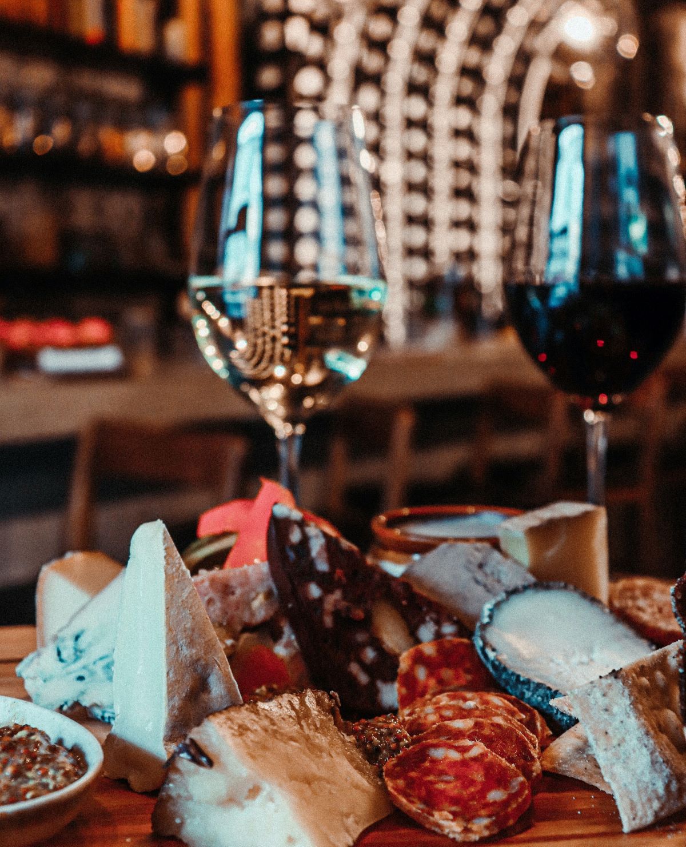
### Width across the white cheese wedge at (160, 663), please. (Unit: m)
0.036

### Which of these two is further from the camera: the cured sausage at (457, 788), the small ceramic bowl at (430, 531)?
small ceramic bowl

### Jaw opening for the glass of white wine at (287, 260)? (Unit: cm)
7.9

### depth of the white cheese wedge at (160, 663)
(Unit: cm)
44.6

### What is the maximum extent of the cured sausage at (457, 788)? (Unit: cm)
4.5

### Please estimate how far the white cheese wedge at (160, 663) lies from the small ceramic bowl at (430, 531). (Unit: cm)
19.0

